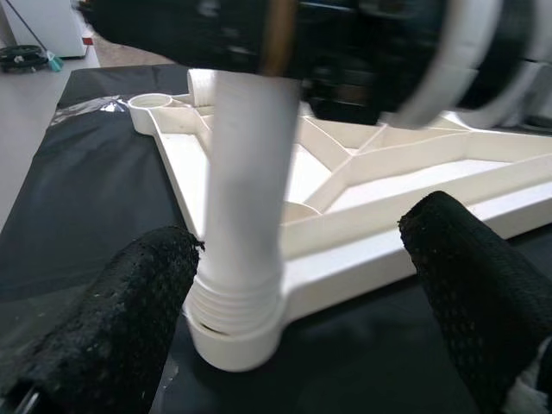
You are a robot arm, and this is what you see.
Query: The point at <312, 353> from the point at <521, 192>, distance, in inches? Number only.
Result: 8.8
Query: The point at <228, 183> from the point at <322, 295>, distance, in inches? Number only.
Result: 4.4
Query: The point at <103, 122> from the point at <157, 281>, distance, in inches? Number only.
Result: 17.3
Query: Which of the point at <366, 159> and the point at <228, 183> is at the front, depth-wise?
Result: point at <228, 183>
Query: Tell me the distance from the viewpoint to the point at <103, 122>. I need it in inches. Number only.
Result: 17.6
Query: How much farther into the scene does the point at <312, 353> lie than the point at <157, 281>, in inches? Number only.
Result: 5.1
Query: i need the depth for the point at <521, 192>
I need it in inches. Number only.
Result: 11.4
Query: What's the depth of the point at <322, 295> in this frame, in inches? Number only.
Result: 8.4
